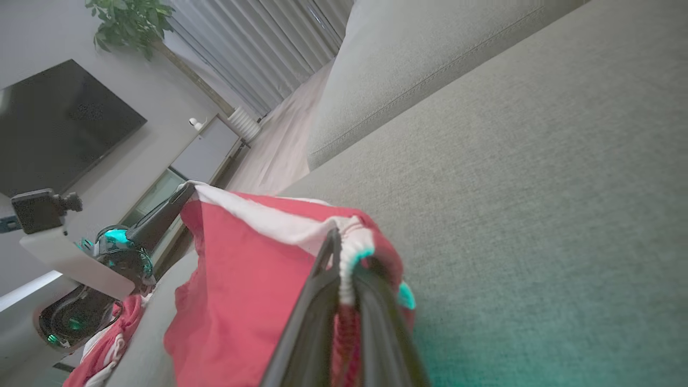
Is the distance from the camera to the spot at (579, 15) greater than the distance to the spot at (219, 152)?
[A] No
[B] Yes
[A]

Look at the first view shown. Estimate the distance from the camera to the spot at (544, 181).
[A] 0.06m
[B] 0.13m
[B]

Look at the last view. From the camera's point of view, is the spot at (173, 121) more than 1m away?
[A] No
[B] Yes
[B]

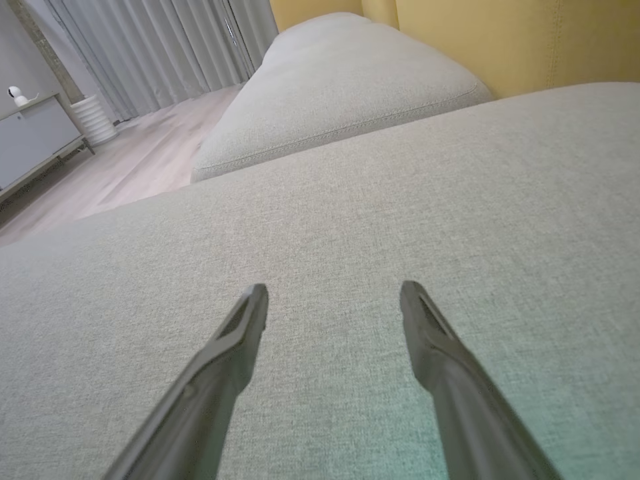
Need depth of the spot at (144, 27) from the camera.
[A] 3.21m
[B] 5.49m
[A]

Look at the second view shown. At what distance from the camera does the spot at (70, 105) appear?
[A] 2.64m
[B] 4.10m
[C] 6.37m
[A]

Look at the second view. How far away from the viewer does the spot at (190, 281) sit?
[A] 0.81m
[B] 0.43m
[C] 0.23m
[C]

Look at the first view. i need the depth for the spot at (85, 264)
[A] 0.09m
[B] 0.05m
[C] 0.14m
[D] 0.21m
[D]

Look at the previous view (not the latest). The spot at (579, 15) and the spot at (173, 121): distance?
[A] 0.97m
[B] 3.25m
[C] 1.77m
[B]

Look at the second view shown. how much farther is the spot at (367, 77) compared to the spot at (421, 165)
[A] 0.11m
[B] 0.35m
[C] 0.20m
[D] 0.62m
[B]

